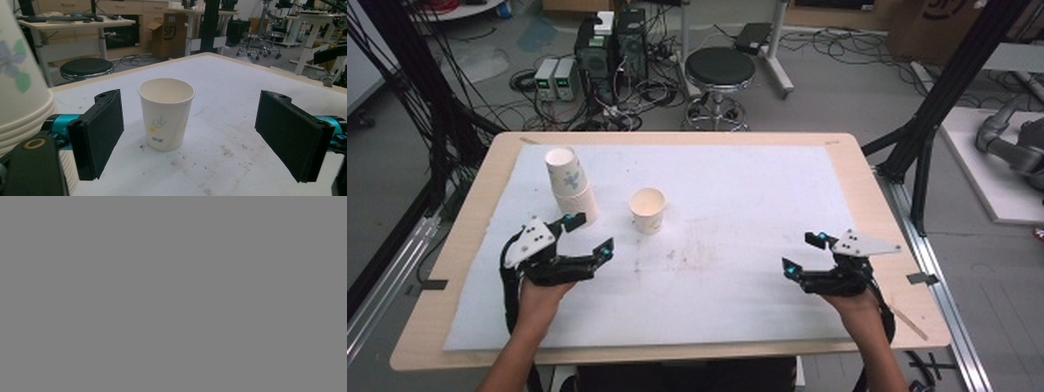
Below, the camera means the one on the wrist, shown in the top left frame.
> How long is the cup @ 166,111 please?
9.9 cm.
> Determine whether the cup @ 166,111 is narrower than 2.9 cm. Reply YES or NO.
NO.
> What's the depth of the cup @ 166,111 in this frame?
19.8 cm.
